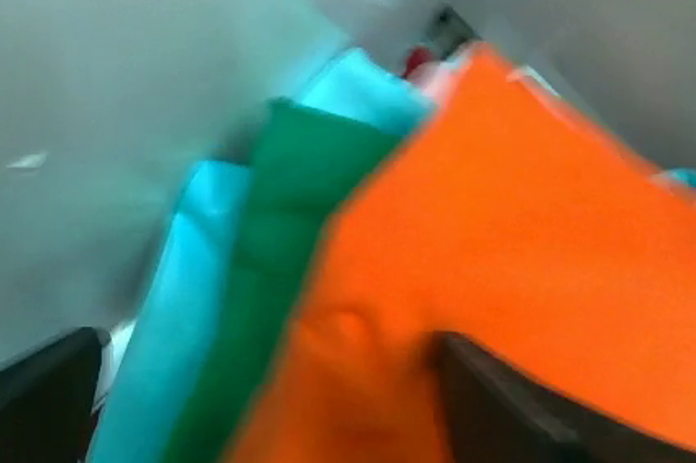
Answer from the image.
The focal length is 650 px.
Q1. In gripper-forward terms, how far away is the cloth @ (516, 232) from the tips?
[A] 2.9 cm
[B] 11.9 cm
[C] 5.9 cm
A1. [A]

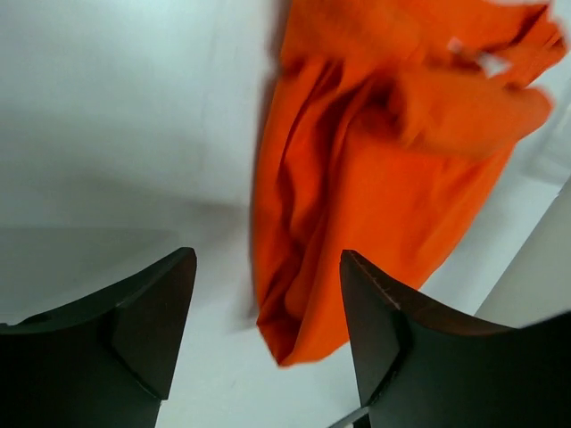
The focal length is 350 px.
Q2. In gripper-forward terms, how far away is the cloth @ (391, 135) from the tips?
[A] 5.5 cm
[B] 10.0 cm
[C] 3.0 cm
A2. [A]

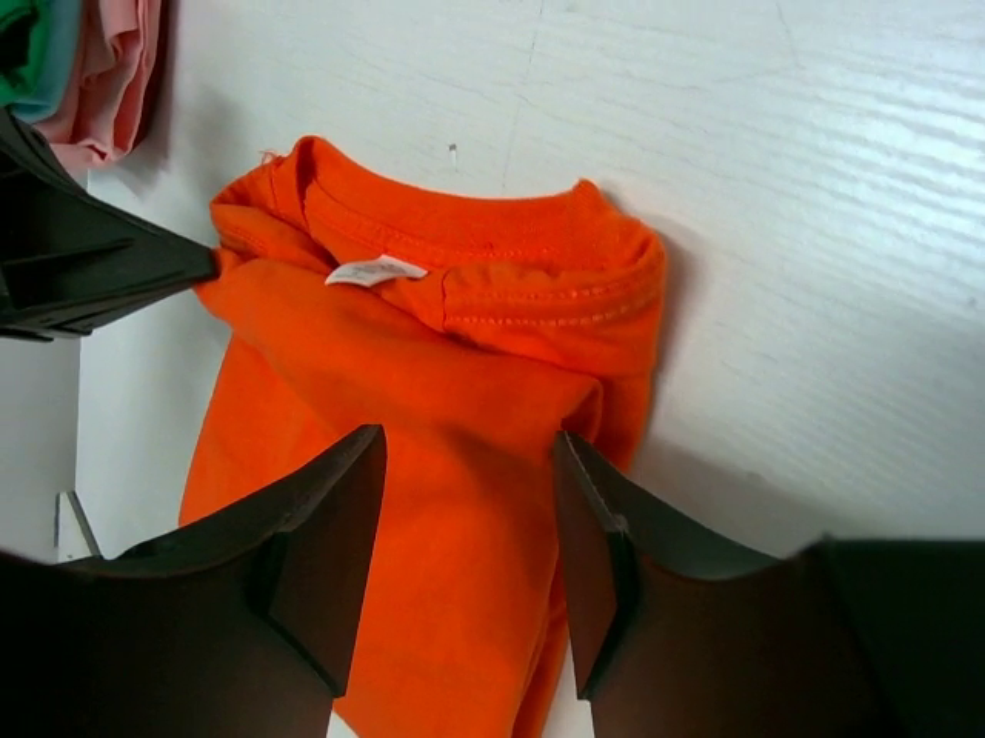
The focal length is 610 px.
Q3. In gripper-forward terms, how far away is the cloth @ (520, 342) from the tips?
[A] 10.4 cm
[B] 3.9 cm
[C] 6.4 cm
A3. [B]

